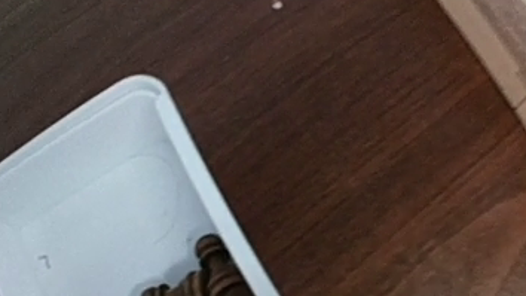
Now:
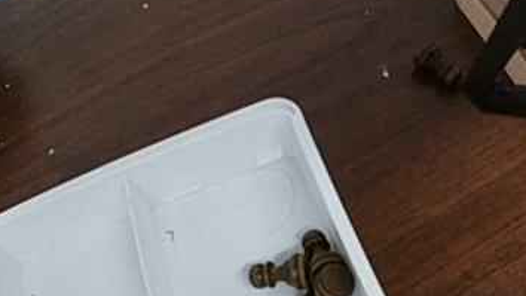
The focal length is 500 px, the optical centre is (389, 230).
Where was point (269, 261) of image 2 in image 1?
[162, 281]
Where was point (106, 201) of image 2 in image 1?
out of view
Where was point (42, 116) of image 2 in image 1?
out of view
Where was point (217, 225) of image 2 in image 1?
[95, 239]
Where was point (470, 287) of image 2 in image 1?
[405, 274]
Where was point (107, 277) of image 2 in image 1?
out of view
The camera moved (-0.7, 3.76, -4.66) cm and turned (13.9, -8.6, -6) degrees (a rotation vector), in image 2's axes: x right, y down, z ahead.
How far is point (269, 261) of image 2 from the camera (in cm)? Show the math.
Same point in image 1: (162, 281)
Lens distortion: too large to triangulate
Depth by eye ≈ 21.9 cm
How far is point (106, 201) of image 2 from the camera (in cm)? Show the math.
Same point in image 1: out of view, so can't triangulate
Depth by eye ≈ 20.5 cm
